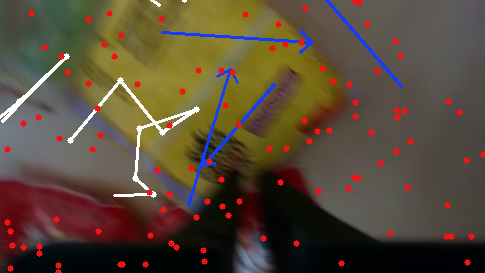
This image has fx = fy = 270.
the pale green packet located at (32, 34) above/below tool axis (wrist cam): Up 0.057 m.
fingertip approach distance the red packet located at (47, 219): 0.011 m.
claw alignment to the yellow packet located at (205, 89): Left 0.015 m / up 0.040 m.
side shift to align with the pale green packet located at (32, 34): Left 0.080 m.
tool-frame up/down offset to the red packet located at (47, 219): Down 0.026 m.
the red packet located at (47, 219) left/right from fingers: Left 0.094 m.
